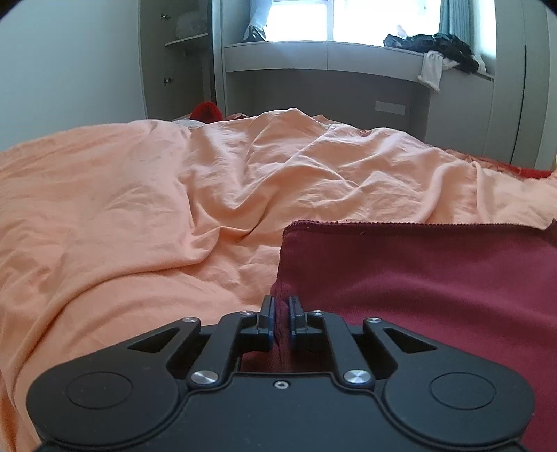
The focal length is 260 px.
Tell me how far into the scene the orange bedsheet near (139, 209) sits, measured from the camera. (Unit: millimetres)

281

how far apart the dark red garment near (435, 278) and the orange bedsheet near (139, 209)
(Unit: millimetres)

313

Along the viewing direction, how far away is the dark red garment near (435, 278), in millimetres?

164

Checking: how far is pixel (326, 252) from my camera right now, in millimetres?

184

